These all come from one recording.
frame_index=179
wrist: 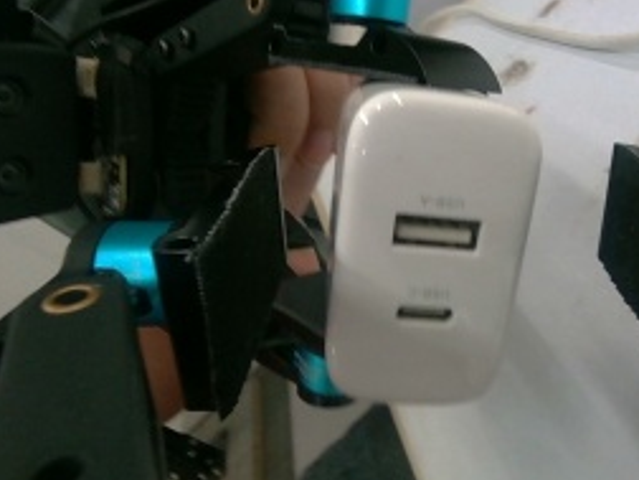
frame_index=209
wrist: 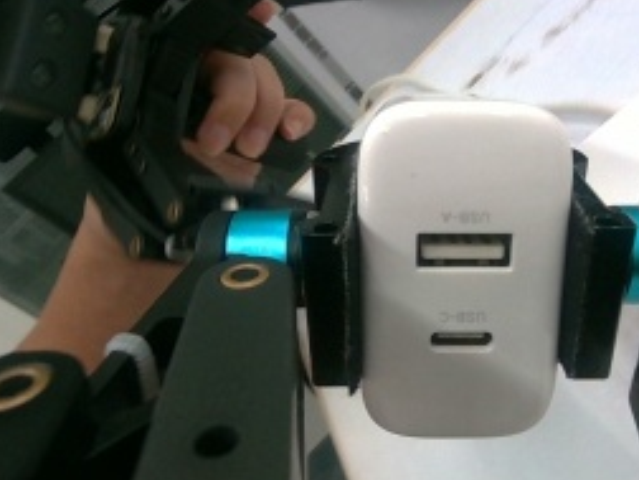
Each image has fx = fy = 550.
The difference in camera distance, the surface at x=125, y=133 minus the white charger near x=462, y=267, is 127 mm.
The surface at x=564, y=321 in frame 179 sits 200 mm from the camera.
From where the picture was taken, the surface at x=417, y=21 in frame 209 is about 1834 mm away.
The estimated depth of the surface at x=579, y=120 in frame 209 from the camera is 286 mm.
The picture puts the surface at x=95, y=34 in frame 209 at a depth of 221 mm.
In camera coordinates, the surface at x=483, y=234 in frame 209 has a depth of 87 mm.
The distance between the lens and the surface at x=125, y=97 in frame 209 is 214 mm.
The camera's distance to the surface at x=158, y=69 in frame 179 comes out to 147 mm.
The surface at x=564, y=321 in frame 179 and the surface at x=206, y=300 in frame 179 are 165 mm apart.
